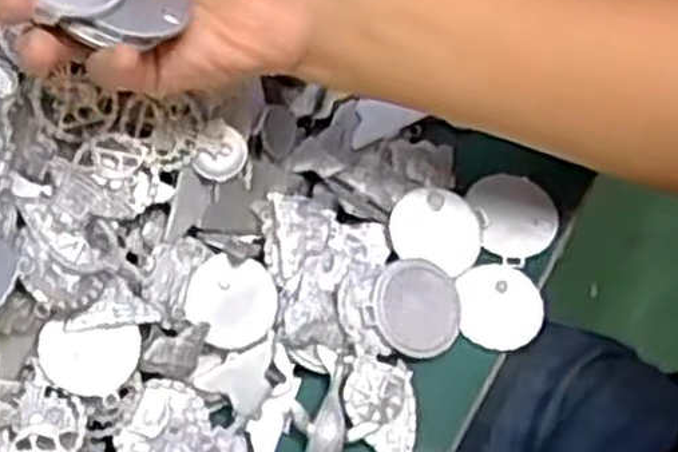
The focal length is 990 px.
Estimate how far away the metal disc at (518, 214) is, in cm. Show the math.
Edges: (470, 209), (557, 209)
Real size ≈ 3.9 cm
Size in pixels = 557 − 470 = 87 px
Depth = focal length × real size / size in pixels = 990 × 3.9 / 87 = 44.4 cm
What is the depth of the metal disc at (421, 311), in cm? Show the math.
Edges: (415, 260), (415, 362)
Real size ≈ 4.2 cm
Size in pixels = 362 − 260 = 102 px
Depth = focal length × real size / size in pixels = 990 × 4.2 / 102 = 40.8 cm
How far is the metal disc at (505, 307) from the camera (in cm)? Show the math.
Edges: (500, 263), (500, 354)
Real size ≈ 3.9 cm
Size in pixels = 354 − 263 = 91 px
Depth = focal length × real size / size in pixels = 990 × 3.9 / 91 = 42.4 cm
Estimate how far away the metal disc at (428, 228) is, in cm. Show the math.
Edges: (388, 234), (481, 234)
Real size ≈ 4.1 cm
Size in pixels = 481 − 388 = 93 px
Depth = focal length × real size / size in pixels = 990 × 4.1 / 93 = 43.6 cm
